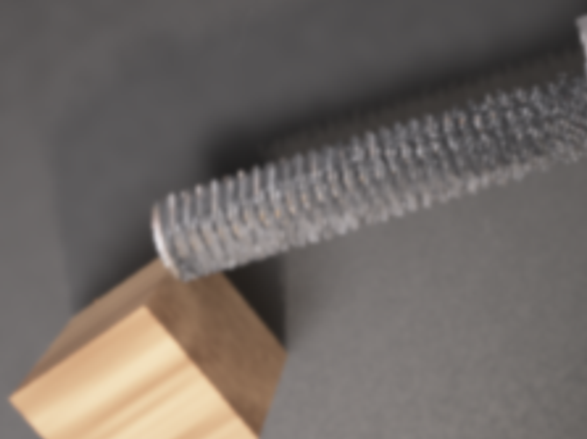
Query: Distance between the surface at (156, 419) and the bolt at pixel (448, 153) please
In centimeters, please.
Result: 8 centimeters
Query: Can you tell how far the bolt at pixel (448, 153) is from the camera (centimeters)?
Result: 23 centimeters
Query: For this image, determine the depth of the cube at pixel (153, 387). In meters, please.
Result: 0.24 meters
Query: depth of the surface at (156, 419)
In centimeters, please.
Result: 25 centimeters
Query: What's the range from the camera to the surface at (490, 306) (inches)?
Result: 10 inches
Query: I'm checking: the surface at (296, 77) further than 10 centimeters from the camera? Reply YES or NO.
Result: YES
